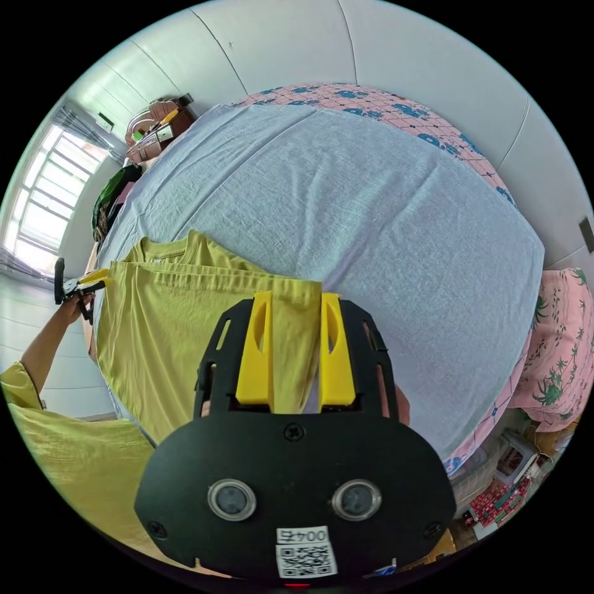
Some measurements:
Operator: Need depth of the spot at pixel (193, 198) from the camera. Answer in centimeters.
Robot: 33.3 cm.
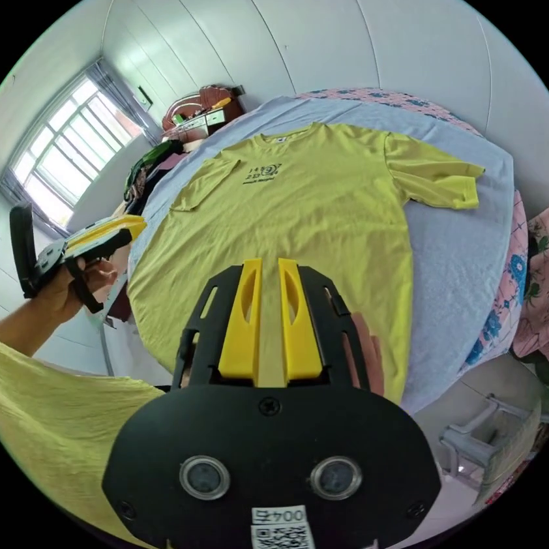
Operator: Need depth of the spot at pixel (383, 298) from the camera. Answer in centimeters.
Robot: 24.3 cm.
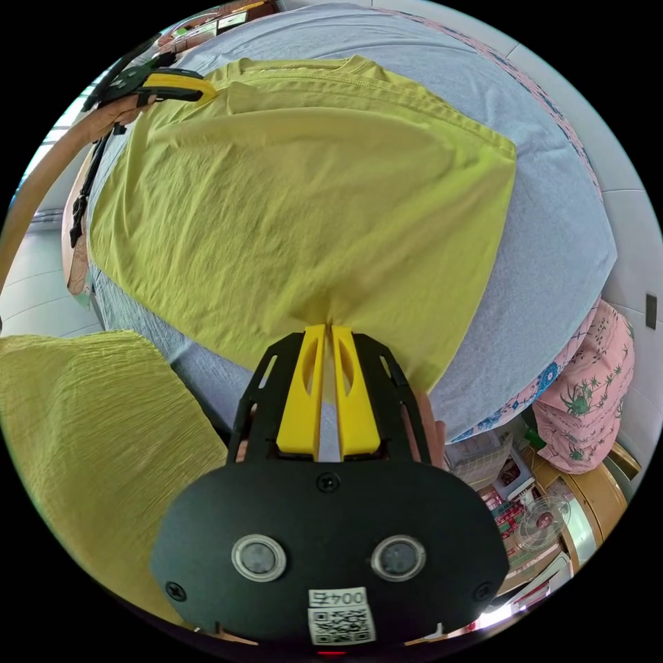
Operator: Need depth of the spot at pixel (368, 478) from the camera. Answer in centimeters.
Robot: 4.5 cm.
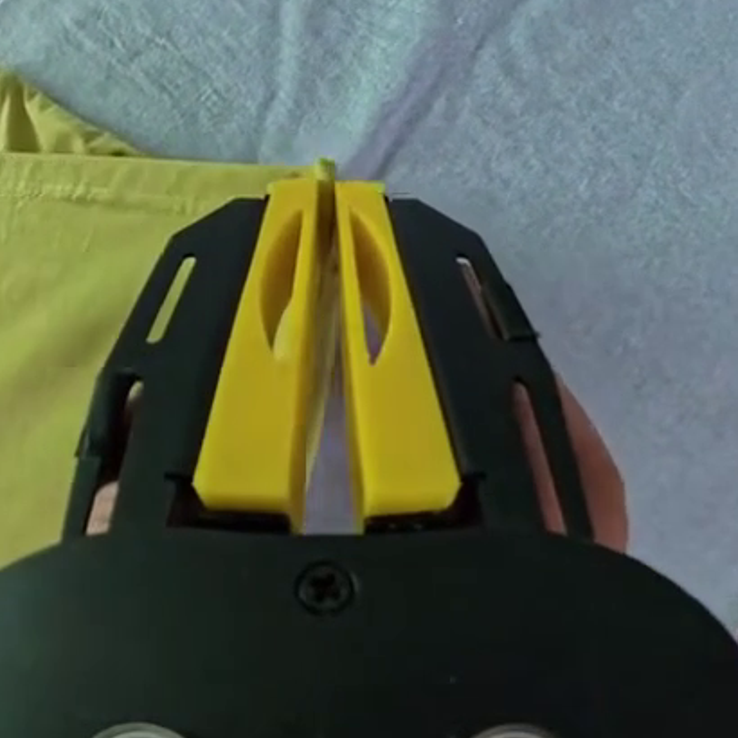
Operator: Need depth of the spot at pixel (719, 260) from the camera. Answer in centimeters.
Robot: 22.5 cm.
